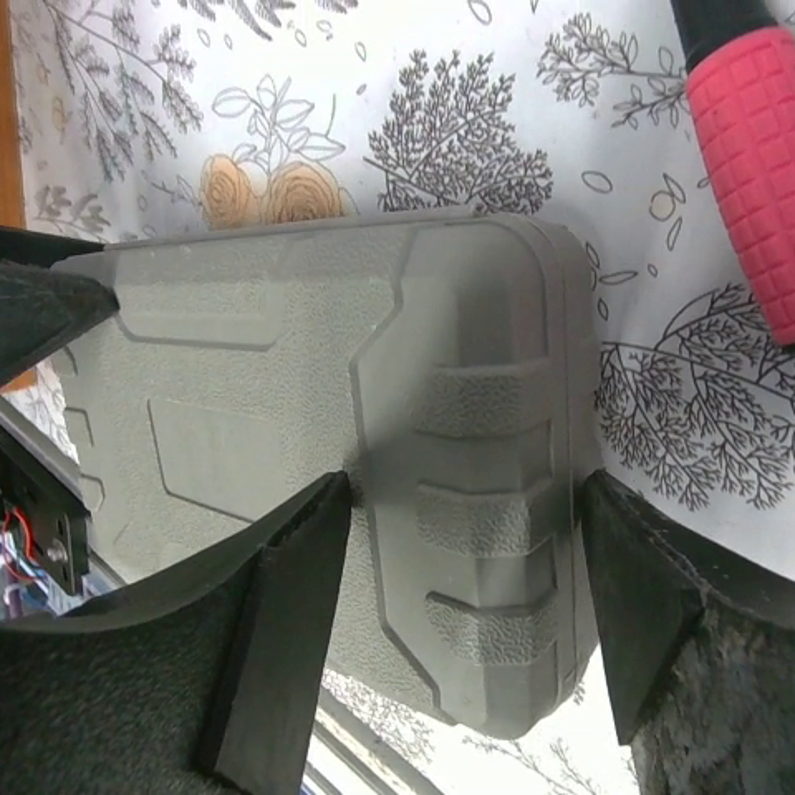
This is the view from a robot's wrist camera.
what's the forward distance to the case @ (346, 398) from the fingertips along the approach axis 0.01m.
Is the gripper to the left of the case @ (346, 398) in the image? No
